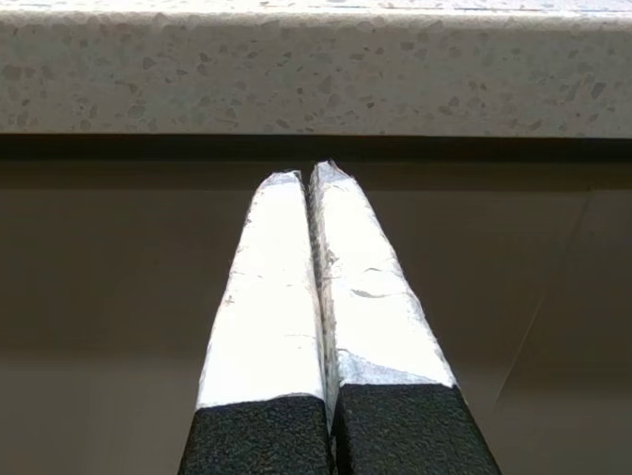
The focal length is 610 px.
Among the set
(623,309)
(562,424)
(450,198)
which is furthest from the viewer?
(562,424)

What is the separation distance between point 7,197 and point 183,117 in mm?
87

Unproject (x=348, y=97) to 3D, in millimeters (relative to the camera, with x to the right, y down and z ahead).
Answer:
(9, -41, 180)

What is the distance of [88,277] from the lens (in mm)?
242

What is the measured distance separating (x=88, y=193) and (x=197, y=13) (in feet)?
0.285

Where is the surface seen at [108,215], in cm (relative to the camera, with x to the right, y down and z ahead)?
(-7.9, -0.8, 22.4)

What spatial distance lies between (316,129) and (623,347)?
19.7 cm

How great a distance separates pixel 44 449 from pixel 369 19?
0.279m

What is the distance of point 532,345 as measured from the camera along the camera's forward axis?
29.1 centimetres

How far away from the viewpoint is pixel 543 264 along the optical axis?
0.259 metres

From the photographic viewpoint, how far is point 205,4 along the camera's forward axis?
0.165m

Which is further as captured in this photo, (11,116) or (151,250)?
(151,250)

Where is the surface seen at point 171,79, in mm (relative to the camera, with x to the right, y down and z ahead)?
(-41, -45, 170)

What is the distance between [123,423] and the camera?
12.08 inches

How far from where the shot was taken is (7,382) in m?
0.278

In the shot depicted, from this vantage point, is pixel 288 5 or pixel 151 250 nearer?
pixel 288 5

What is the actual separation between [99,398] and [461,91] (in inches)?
8.71

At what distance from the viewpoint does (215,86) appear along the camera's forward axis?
172 millimetres

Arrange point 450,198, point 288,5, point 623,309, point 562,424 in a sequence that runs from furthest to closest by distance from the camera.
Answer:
point 562,424
point 623,309
point 450,198
point 288,5

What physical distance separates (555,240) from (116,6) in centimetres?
18.4

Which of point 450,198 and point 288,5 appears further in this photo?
point 450,198

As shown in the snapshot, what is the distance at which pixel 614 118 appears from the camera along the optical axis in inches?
7.64

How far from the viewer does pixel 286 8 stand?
0.545 ft
